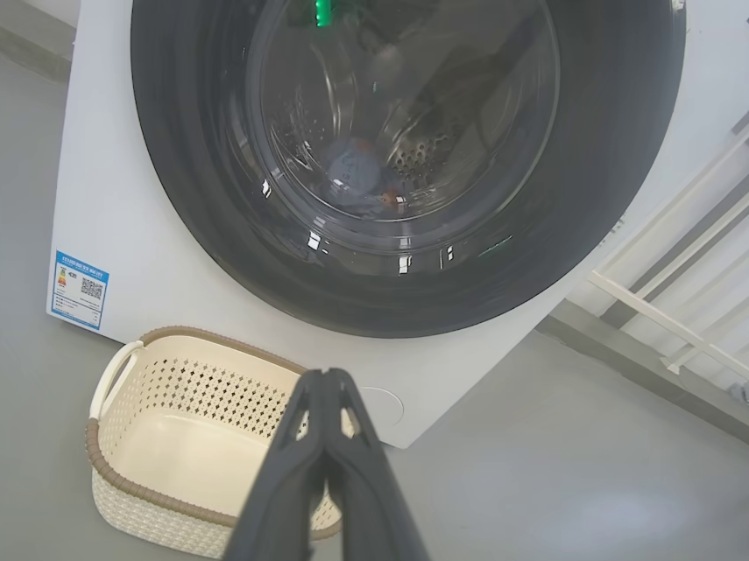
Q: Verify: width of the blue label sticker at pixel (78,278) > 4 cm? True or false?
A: True
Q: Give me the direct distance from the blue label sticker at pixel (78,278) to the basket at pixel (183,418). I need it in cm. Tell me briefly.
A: 22.3 cm or so.
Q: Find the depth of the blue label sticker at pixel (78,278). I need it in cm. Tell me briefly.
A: Its depth is about 52.6 cm.
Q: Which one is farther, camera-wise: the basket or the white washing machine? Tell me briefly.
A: The farther one is the basket.
